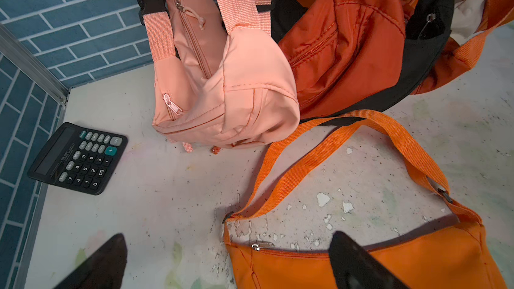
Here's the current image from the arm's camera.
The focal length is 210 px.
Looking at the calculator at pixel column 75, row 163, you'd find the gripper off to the right in this shot.
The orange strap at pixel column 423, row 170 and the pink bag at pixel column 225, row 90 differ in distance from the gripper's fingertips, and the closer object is the pink bag.
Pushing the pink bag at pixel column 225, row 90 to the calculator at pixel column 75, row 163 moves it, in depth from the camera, farther
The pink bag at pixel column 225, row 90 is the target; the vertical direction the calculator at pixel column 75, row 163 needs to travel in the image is up.
